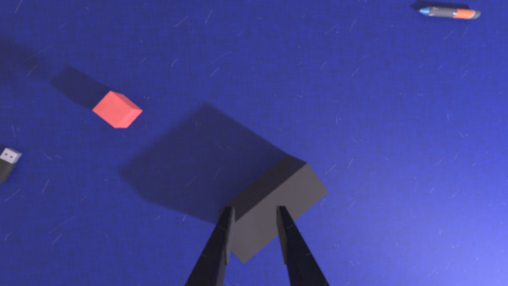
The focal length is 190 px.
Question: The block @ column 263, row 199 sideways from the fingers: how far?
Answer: About 0.8 cm right.

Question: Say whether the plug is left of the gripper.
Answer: Yes.

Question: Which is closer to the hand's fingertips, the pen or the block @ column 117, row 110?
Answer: Looks like the block.

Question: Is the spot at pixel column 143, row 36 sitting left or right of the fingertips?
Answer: The spot at pixel column 143, row 36? left.

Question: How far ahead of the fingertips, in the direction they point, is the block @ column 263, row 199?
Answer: Estimated 4.6 cm.

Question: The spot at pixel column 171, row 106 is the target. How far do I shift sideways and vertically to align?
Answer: The offset is 9.9 cm left and 8.2 cm up.

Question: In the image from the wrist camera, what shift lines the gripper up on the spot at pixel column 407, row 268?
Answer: The offset is 25.0 cm right and 17.8 cm down.

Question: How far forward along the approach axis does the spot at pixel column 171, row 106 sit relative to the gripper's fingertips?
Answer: I'd say 9.8 cm.

